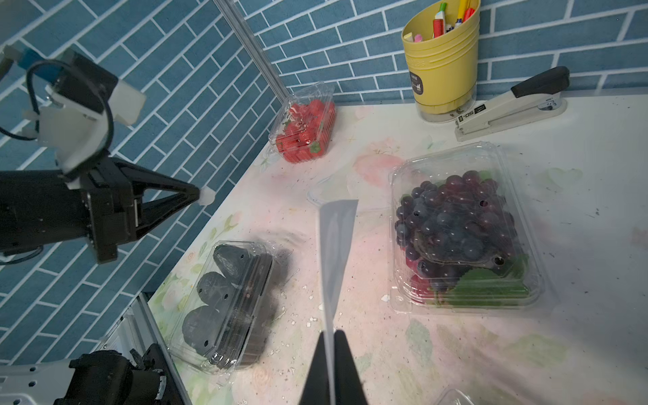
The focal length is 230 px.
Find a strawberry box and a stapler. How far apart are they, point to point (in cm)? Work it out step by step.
Strawberry box: at (300, 135), depth ≈ 55.0 cm
Stapler: at (532, 102), depth ≈ 35.4 cm
Gap in the image plane ≈ 38.3 cm
Depth gap = 55.0 - 35.4 = 19.6 cm
Distance = √(gap in the image plane² + depth gap²) = √(38.3² + 19.6²) = 43.0 cm
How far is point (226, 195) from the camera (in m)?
0.768
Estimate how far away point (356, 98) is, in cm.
66.0
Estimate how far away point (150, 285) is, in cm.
65.7
